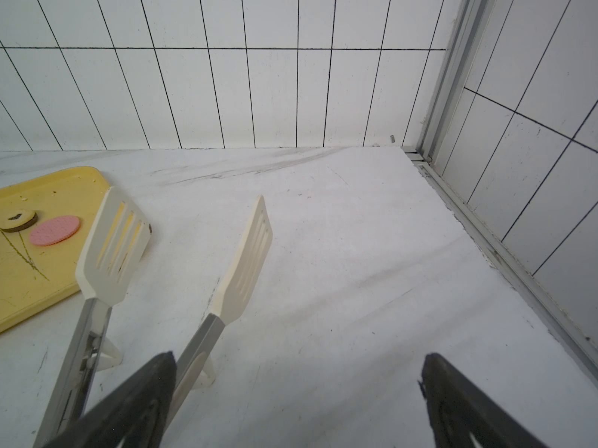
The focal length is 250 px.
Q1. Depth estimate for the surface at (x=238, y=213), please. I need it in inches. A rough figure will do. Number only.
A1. 12

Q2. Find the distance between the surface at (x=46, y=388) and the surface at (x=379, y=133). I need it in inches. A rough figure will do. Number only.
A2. 20

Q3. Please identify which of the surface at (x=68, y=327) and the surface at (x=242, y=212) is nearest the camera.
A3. surface at (x=68, y=327)

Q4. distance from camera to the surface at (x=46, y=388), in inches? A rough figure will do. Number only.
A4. 6

